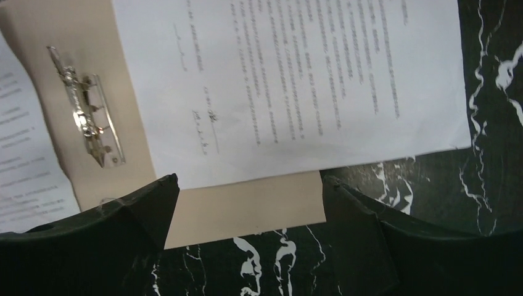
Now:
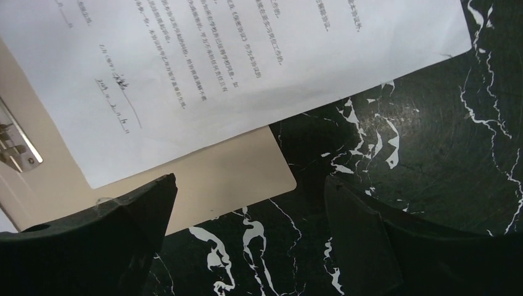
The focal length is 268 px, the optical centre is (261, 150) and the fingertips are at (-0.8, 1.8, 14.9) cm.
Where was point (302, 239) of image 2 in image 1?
[325, 262]
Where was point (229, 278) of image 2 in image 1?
[256, 285]
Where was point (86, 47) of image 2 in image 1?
[192, 86]
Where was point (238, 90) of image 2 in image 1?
[303, 141]
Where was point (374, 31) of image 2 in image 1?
[407, 120]
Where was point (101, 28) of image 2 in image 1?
[209, 76]
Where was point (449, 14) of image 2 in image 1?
[458, 120]
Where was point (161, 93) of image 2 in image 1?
[242, 131]
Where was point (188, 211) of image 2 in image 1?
[237, 224]
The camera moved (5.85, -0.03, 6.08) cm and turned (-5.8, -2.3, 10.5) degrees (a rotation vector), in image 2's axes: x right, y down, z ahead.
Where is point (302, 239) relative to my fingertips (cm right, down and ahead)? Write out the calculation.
Same point in image 1: (325, 262)
Lens distortion: small
Corrected for the turn = (325, 262) rotated by (5.8, 2.3, -10.5) degrees = (351, 219)
Disparity in x = 351 - 302 = 49 px
Pixels from centre = 351 - 261 = 90 px
Depth = (focal length × move right - pixels from centre × move ahead) / disparity = (268 × 5.85 - 90 × 6.08) / 49 = (1567.8 - 547.2) / 49 = 1020.6 / 49 = 20.8 cm
Right of the camera = (x - centre x) × depth / focal length = (302 - 261) × 20.8 / 268 = 3.2 cm
Down from the camera = (y - centre y) × depth / focal length = (239 - 150) × 20.8 / 268 = 6.9 cm
From the fingertips = (right, down, depth) - fingertips = (3.2, 6.9, 20.8) - (-0.8, 1.8, 14.9) = (4.0, 5.1, 5.9) cm
Is that point where the fingertips would close? no
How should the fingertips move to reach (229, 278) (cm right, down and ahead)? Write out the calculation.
Same point in image 1: (256, 285)
Lens distortion: small
Corrected for the turn = (256, 285) rotated by (5.8, 2.3, -10.5) degrees = (288, 251)
Disparity in x = 288 - 229 = 59 px
Pixels from centre = 288 - 261 = 27 px
Depth = (focal length × move right - pixels from centre × move ahead) / disparity = (268 × 5.85 - 27 × 6.08) / 59 = (1567.8 - 164.16) / 59 = 1403.64 / 59 = 23.8 cm
Right of the camera = (x - centre x) × depth / focal length = (229 - 261) × 23.8 / 268 = -2.8 cm
Down from the camera = (y - centre y) × depth / focal length = (278 - 150) × 23.8 / 268 = 11.4 cm
From the fingertips = (right, down, depth) - fingertips = (-2.8, 11.4, 23.8) - (-0.8, 1.8, 14.9) = (-2.0, 9.6, 8.9) cm
Is that point where the fingertips would close? no
